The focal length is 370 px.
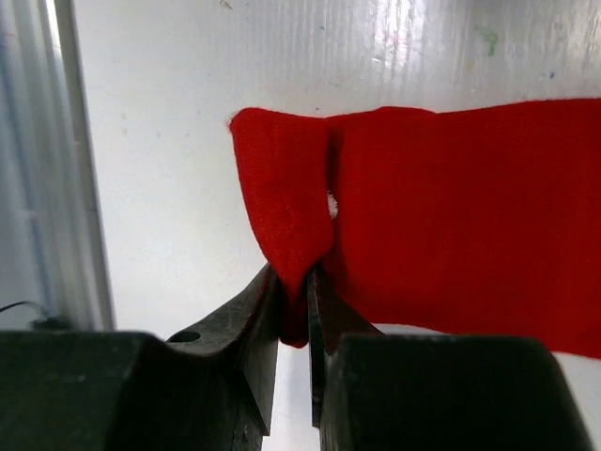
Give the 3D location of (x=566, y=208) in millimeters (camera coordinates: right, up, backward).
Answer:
(77, 5, -109)

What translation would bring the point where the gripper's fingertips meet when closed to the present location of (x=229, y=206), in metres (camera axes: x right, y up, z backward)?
(-0.033, 0.027, -0.031)

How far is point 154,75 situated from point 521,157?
171 millimetres

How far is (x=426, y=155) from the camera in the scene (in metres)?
0.123

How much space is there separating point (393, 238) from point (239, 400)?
83 millimetres

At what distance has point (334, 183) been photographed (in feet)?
0.449

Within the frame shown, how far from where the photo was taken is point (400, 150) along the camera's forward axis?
0.126 metres

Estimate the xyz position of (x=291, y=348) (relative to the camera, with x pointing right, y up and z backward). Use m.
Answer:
(-0.008, -0.061, -0.181)

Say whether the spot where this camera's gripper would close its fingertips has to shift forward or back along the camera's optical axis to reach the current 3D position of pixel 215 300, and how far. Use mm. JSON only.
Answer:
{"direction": "forward", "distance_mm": 50}

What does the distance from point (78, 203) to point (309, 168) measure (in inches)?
7.47

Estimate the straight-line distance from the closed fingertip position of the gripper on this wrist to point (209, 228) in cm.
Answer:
6.3

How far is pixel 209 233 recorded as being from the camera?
19.1 cm

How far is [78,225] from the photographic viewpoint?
0.247 meters

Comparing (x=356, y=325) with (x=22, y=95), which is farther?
(x=22, y=95)

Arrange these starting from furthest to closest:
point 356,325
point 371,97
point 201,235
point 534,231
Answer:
point 201,235 > point 371,97 > point 534,231 > point 356,325

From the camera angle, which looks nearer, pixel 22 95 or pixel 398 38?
pixel 398 38

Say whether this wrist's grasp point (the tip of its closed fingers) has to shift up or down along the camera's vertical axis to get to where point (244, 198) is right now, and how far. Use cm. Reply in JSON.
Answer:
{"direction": "up", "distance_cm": 2.7}

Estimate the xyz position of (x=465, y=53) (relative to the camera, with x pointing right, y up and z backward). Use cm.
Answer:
(5.1, 5.5, -11.9)

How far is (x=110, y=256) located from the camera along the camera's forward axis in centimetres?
23.9

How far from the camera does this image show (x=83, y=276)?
25.8cm

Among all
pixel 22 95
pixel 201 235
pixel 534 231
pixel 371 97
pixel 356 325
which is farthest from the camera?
pixel 22 95

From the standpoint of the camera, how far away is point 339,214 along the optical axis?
13.8 cm

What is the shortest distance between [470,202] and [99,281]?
24.0cm

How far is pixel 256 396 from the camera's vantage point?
0.268 feet

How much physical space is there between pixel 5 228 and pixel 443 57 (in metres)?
0.337

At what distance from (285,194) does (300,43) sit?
6.5 centimetres

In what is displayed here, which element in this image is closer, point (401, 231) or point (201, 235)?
point (401, 231)
